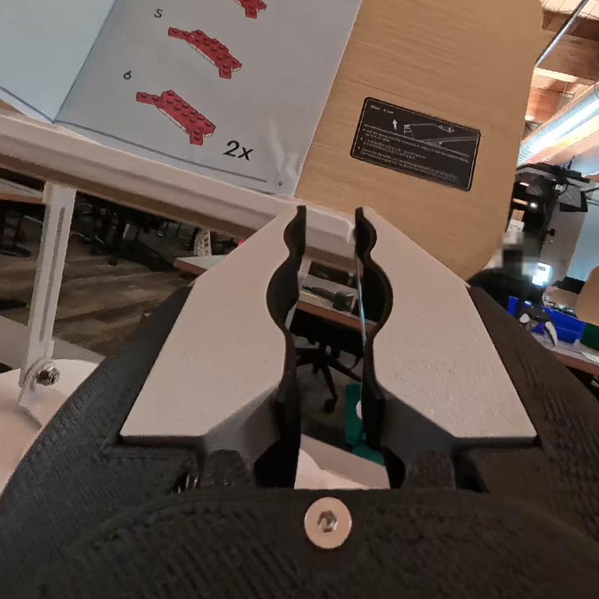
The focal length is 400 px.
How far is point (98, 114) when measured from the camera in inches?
7.79

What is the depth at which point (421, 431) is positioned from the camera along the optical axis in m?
0.069

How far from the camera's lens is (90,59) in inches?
7.92

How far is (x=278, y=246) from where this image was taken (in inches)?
4.33

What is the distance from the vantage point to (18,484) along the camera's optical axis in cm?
6.6

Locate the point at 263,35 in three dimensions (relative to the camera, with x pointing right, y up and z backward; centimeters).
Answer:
(-1.9, 14.9, -20.7)

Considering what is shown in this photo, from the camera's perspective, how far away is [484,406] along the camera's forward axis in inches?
2.72

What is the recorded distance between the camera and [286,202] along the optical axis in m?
0.182

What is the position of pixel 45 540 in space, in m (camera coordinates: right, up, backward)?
(-0.032, -0.030, -0.060)

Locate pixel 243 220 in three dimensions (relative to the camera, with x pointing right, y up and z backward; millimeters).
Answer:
(-26, 40, -189)

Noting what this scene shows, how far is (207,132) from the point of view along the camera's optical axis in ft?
0.657

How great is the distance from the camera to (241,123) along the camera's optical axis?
0.660ft
